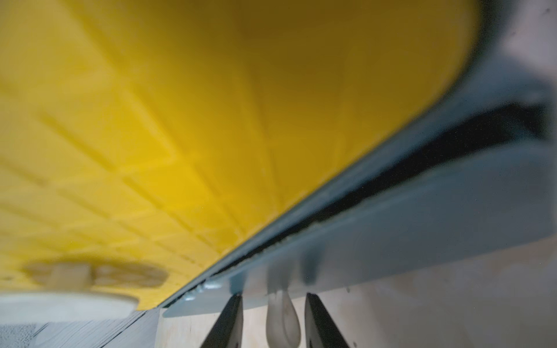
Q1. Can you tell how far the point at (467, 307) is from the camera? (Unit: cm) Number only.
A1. 7.3

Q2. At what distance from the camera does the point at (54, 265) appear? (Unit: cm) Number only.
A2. 5.5

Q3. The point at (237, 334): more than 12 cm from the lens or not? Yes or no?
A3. No

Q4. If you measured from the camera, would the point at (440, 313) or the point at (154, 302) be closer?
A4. point at (440, 313)

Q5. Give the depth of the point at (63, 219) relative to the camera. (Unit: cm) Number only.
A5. 4.5

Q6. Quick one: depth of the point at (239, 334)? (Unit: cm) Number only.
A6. 8.1

